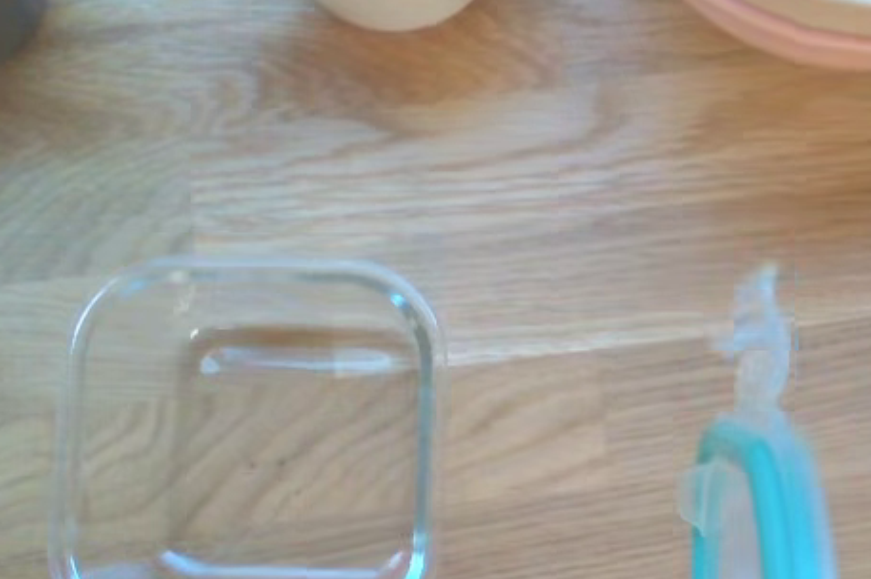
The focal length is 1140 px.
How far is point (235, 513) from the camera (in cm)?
43.2
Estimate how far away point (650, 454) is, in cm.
42.3
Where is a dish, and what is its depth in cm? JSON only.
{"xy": [244, 452], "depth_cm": 43.4}
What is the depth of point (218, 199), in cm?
44.8
